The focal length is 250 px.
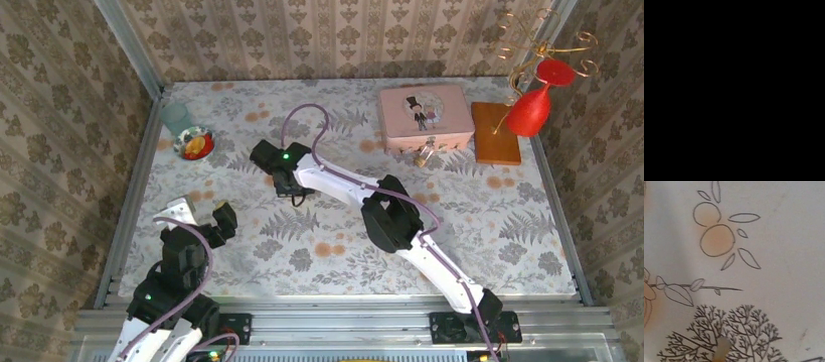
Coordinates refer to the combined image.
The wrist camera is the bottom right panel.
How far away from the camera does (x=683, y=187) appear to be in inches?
3.56

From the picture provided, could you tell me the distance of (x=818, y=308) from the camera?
0.10 m

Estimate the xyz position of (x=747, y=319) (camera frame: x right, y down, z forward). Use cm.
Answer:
(0.5, 1.8, 9.5)

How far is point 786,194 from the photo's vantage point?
95 millimetres

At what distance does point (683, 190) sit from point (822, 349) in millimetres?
79

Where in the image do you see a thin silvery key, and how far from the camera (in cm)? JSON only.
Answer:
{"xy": [719, 355], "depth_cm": 9.4}

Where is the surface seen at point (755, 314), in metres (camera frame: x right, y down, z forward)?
(0.008, 0.016, 0.095)

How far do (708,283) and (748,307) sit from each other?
1.7cm

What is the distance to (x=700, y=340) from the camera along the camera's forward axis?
92 mm

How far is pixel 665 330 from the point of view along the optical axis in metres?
0.09

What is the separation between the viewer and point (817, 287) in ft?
0.32

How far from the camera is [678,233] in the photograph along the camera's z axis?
9.1cm

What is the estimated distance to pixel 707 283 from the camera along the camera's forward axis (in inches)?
3.63

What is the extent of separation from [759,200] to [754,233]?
0.038 feet

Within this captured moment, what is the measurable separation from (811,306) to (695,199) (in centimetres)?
5.8
